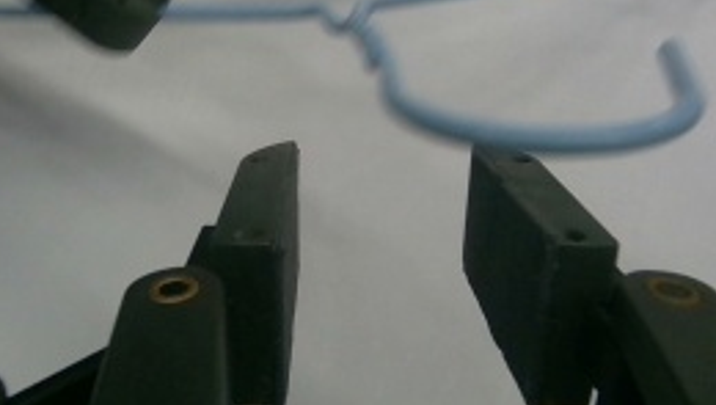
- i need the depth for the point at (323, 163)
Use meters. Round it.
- 0.22 m
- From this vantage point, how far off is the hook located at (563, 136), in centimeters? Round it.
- 22 cm
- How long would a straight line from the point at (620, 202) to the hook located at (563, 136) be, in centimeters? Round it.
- 3 cm
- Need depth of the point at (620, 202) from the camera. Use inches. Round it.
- 8 in
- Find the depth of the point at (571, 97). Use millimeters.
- 234 mm
